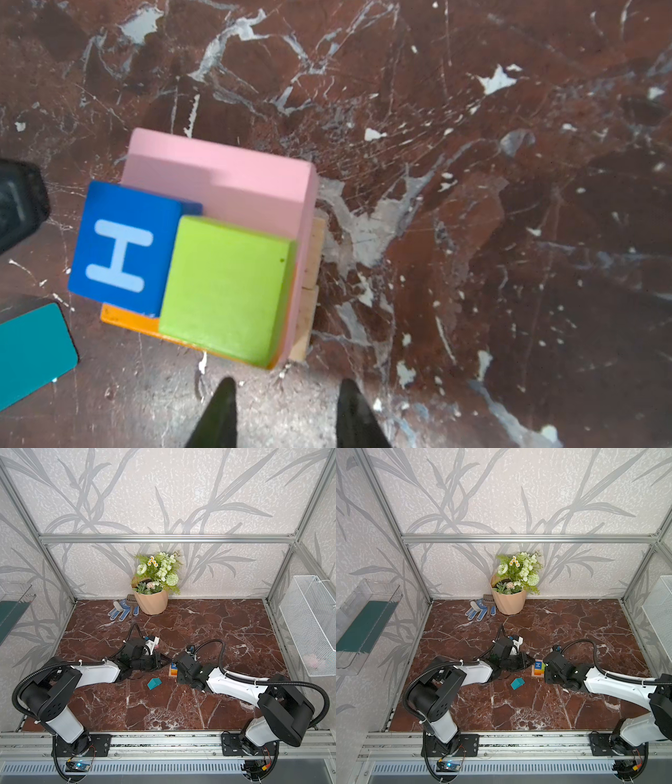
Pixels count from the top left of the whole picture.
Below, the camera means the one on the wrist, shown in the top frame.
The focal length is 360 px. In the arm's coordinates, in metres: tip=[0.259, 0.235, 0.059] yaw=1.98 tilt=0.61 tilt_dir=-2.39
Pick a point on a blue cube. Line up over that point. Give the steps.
Blue cube: at (117, 255)
Spot straight below the gripper: (302, 349)
Offset right in the image ≈ -0.043 m
Offset up in the image ≈ 0.033 m
Image right, in the arm's axes = (cos(yaw), sin(yaw)) = (cos(1.98), sin(1.98)) = (-0.398, 0.917)
Image up, in the arm's axes = (-sin(yaw), cos(yaw)) = (-0.917, -0.398)
Move = offset right * image right + offset up * image up = -0.043 * (-0.398, 0.917) + 0.033 * (-0.917, -0.398) = (-0.013, -0.053) m
Target = tip + move = (0.259, 0.235) + (-0.013, -0.053) = (0.246, 0.182) m
Distance to move = sqrt((-0.013)^2 + (-0.053)^2) = 0.055 m
Already lined up (within 0.02 m)? 0.055 >= 0.02, so no
